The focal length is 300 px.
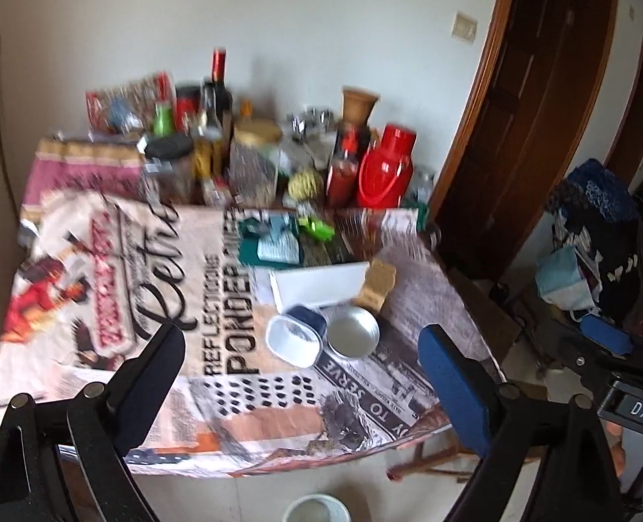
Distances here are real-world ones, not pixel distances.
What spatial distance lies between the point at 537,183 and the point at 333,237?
1475mm

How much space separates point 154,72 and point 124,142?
0.249 metres

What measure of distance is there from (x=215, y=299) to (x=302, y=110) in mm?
596

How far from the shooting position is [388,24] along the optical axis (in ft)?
2.018

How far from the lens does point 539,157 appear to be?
1.256 meters

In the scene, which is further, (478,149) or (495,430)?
(478,149)

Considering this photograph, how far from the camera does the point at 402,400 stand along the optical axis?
13.74 inches

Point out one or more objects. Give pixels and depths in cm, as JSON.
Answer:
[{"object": "tipped blue cup", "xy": [297, 333], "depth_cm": 34.2}, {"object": "foil tin", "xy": [353, 332], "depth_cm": 39.4}, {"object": "table", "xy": [103, 311], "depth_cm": 34.0}]

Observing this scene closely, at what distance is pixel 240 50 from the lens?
597mm

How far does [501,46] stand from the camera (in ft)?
3.886

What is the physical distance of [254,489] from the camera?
74.7 centimetres

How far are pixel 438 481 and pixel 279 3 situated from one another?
1583 mm

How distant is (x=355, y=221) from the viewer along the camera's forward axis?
1.996ft

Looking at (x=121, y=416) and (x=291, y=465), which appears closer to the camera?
(x=121, y=416)

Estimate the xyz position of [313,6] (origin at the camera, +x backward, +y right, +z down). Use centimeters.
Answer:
(-55.0, -0.7, -62.7)

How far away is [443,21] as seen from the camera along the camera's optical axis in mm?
614

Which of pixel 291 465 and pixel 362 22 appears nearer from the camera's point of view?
pixel 291 465

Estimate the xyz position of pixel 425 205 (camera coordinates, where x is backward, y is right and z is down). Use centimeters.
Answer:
(-90.7, 33.1, -17.3)
